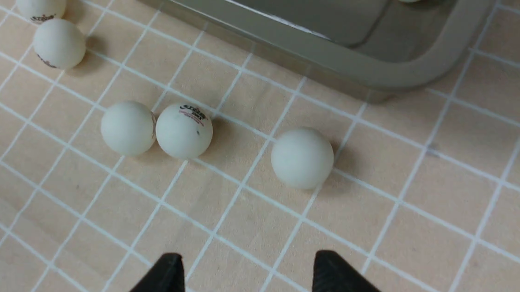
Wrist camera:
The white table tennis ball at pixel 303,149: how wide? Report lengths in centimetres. The breadth of the white table tennis ball at pixel 303,149 is about 4.0 centimetres.
